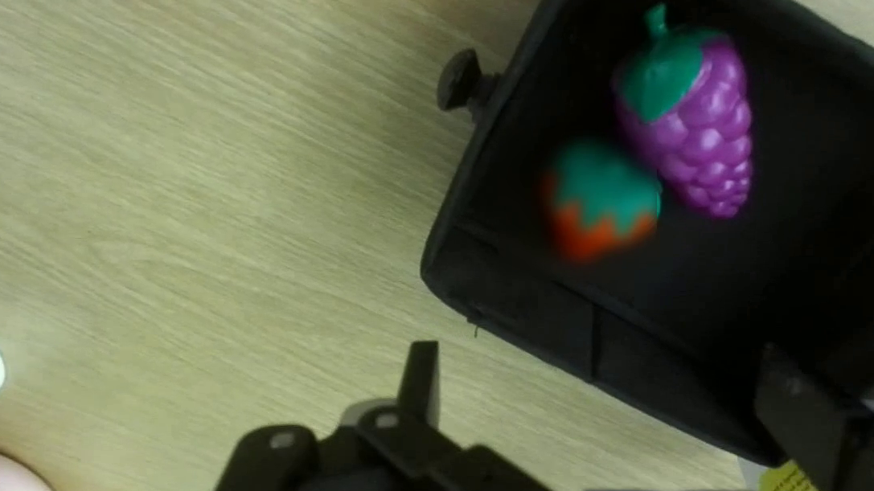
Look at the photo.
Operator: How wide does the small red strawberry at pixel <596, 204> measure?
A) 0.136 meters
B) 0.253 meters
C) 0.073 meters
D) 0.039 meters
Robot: D
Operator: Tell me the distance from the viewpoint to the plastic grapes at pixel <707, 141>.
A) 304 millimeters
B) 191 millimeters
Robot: B
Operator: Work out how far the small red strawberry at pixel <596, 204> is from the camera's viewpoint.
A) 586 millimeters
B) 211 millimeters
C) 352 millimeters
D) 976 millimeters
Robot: B
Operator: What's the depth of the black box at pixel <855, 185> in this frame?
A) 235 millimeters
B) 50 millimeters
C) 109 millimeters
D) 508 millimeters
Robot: A
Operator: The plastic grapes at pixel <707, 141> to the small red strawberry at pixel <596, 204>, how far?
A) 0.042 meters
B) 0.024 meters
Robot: A
